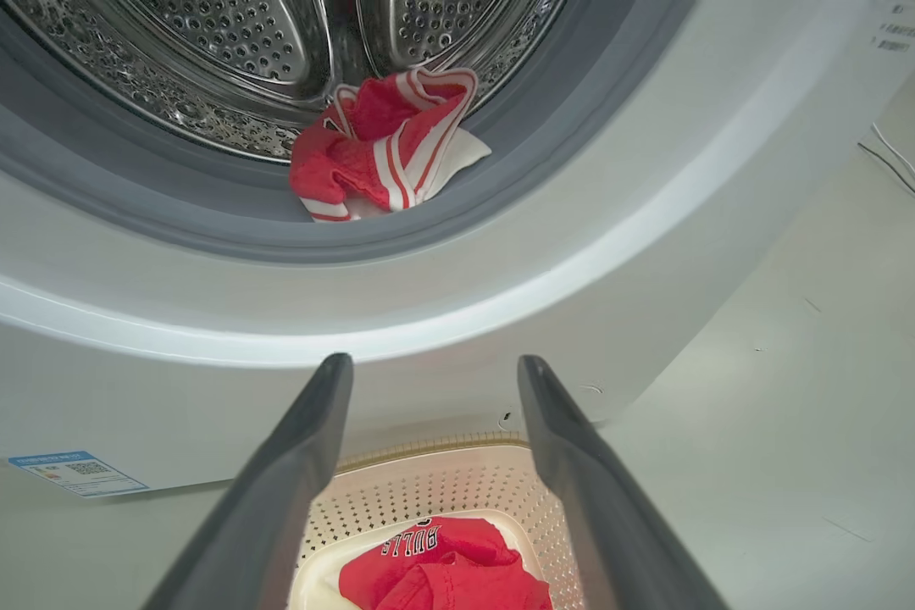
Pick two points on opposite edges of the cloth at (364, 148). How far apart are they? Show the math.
Actual size: about 10.0 cm
Edges: (290, 166), (459, 127)
Size in the image = sqrt((459 - 290)^2 + (166 - 127)^2) = 173 px
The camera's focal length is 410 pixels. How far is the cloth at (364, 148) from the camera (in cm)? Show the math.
Distance = focal length * actual size / size in the image = 410 * 10.0 / 173 = 23.7 cm
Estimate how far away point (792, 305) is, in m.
0.685
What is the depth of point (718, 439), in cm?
51.9
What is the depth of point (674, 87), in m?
0.191
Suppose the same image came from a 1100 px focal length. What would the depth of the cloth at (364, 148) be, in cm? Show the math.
Distance = focal length * actual size / size in the image = 1100 * 10.0 / 173 = 63.6 cm
